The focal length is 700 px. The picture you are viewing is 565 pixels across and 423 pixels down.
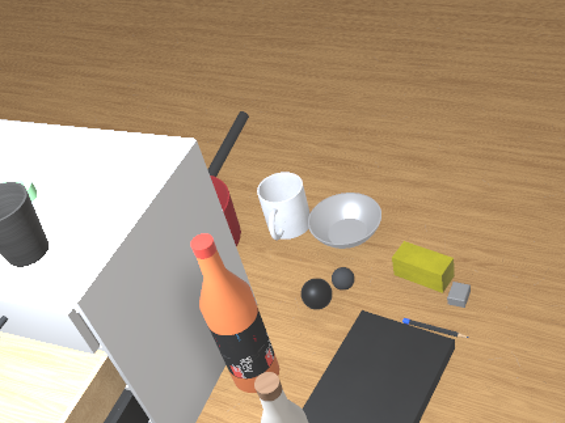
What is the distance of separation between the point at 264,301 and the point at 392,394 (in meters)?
0.31

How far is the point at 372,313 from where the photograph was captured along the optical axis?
1118 millimetres

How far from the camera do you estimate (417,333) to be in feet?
3.52

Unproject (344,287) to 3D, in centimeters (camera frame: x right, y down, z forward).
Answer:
(10.4, 12.8, 117.8)

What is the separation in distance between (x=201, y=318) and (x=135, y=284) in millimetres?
183

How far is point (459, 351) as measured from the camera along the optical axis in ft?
3.48

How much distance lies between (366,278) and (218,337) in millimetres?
322

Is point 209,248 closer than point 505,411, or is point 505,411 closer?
point 209,248

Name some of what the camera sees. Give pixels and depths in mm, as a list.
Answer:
- box [378, 386]: 1018 mm
- block [459, 295]: 1114 mm

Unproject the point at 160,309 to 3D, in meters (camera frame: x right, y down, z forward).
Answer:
(-0.163, 0.132, 0.947)

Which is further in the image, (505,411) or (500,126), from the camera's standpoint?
(500,126)

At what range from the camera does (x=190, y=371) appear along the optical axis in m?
1.04

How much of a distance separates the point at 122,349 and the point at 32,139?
377mm

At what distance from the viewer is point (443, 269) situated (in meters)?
1.13

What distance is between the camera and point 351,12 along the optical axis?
1906mm

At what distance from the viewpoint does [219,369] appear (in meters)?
1.12

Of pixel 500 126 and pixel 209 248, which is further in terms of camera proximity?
pixel 500 126

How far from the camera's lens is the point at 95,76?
76.05 inches
